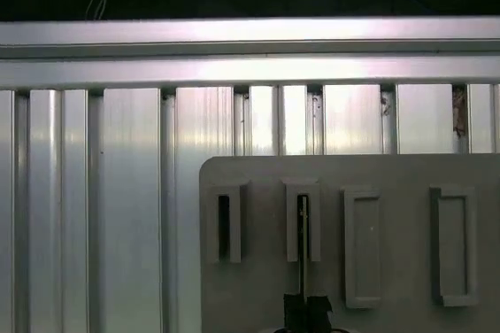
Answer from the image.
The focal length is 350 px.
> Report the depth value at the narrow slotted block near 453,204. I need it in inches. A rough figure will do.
7 in.
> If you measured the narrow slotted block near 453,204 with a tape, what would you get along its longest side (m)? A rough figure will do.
0.06 m.
